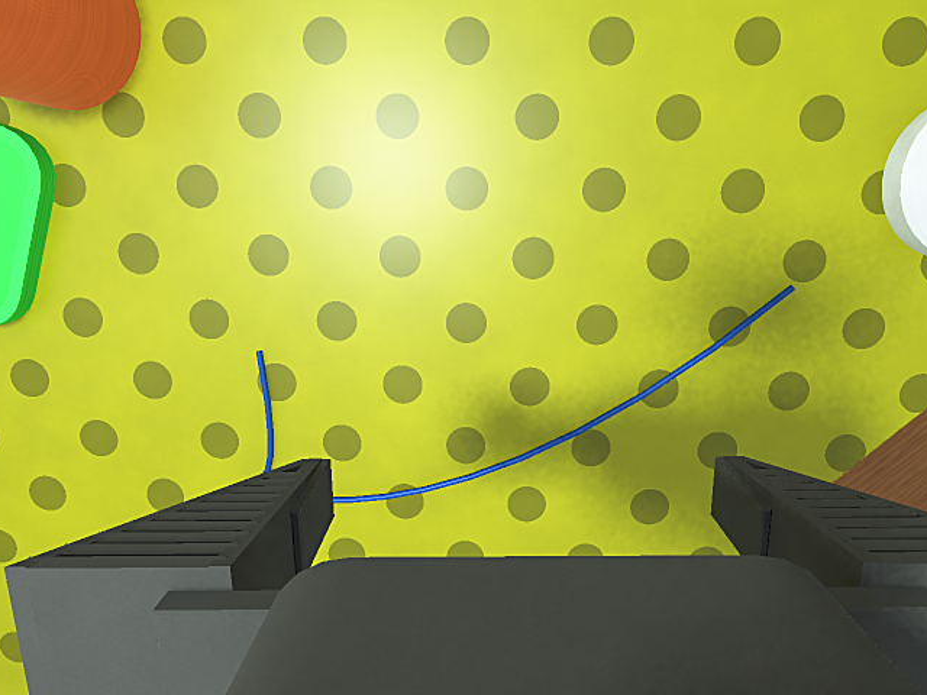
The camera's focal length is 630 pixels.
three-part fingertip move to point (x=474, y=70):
left by 0.6 in, then up by 5.6 in, then forward by 8.7 in
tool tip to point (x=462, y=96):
10.1 in
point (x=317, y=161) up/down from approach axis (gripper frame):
up by 3.7 in
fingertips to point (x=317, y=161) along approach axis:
8.8 in
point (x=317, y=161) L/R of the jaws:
left
